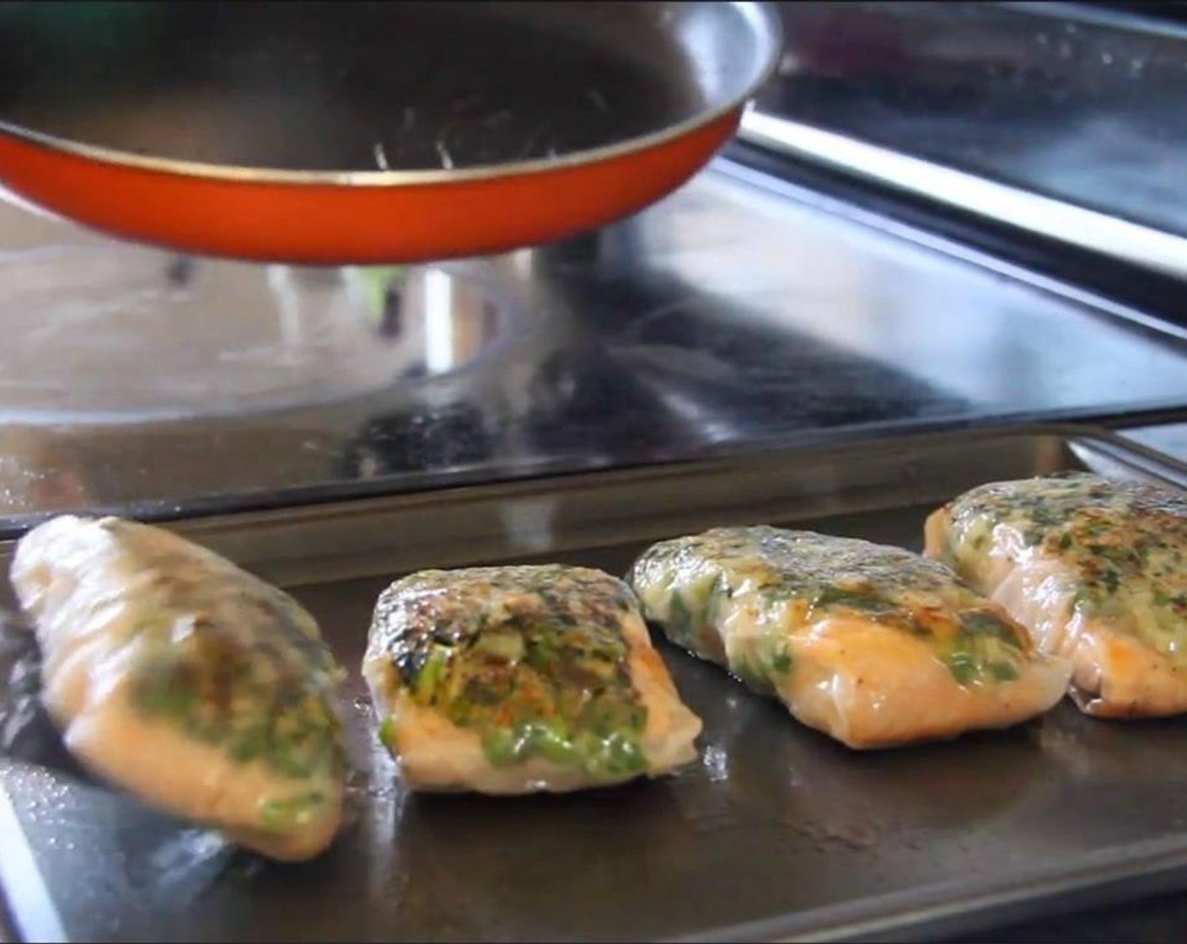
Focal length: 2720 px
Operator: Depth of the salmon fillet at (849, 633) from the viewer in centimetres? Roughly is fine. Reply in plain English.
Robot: Close to 66cm.
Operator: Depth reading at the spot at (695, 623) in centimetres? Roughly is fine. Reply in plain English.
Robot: 70cm.
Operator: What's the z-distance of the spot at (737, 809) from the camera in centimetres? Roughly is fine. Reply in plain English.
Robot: Somewhere near 63cm.
